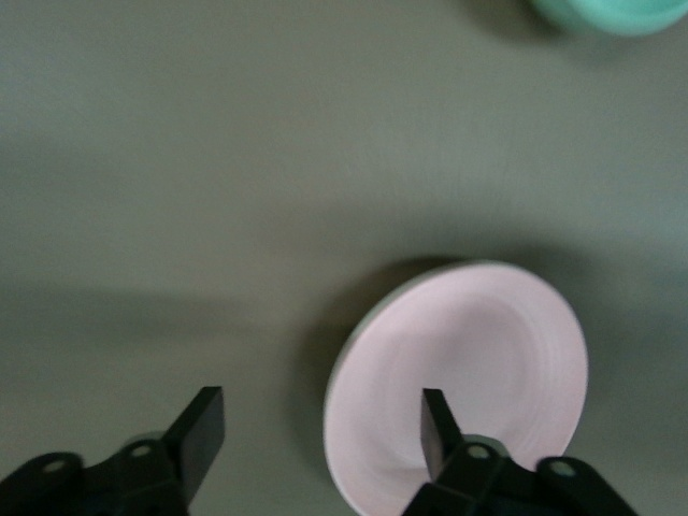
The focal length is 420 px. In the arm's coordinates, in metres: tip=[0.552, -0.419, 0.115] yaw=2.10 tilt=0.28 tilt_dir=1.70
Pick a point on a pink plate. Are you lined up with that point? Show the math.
Pink plate: pixel (481, 332)
Going straight down, the gripper lands at: (289, 332)
Offset right in the image ≈ 0.124 m
Offset up in the image ≈ -0.008 m
Image right, in the arm's axes = (cos(yaw), sin(yaw)) = (cos(2.10), sin(2.10)) = (-0.505, 0.863)
Image up, in the arm's axes = (-sin(yaw), cos(yaw)) = (-0.863, -0.505)
Move = offset right * image right + offset up * image up = 0.124 * (-0.505, 0.863) + (-0.008) * (-0.863, -0.505) = (-0.056, 0.111) m
New position = tip + move = (0.552, -0.419) + (-0.056, 0.111) = (0.496, -0.308) m
Distance to move = sqrt((-0.056)^2 + 0.111^2) = 0.124 m
Lined up (within 0.02 m)? 0.124 >= 0.02, so no
